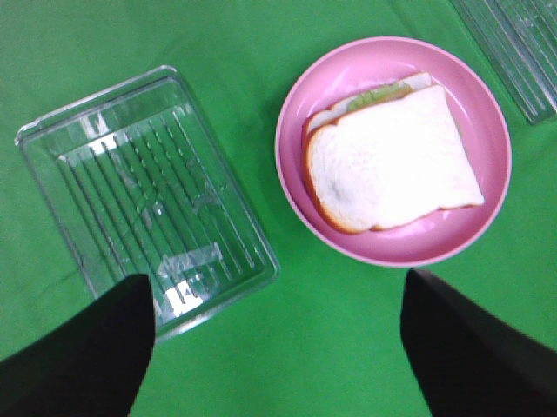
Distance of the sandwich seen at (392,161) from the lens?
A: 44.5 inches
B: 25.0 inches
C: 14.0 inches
C
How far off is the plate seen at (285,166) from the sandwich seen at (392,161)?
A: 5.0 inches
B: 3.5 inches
B
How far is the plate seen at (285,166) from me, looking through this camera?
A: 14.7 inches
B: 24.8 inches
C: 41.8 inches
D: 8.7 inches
A
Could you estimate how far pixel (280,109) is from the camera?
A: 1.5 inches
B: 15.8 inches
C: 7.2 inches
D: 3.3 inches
B
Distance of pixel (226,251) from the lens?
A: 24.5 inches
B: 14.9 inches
B
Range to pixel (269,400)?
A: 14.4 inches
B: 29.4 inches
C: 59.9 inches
A
